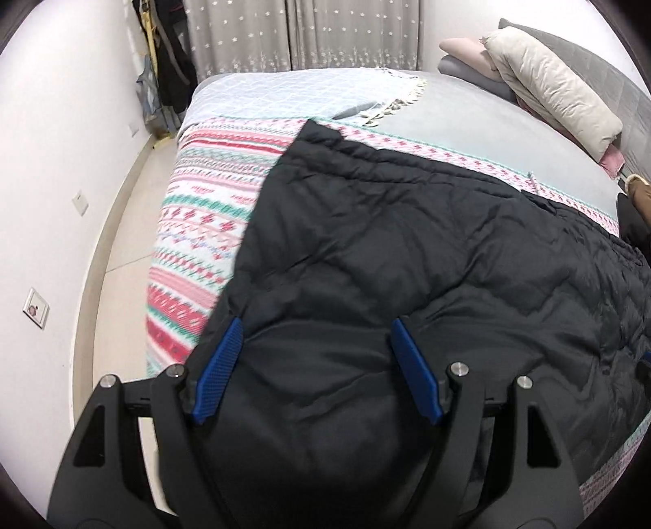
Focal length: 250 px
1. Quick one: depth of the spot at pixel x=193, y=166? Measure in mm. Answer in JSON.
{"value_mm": 330}
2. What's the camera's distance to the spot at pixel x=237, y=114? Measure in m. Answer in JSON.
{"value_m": 0.512}
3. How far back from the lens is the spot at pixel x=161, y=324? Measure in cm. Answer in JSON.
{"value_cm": 17.0}
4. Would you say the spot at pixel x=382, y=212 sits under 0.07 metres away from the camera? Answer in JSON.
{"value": false}
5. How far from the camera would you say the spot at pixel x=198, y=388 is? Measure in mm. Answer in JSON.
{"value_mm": 66}
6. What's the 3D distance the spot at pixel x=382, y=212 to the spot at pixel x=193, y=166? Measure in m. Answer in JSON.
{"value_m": 0.301}
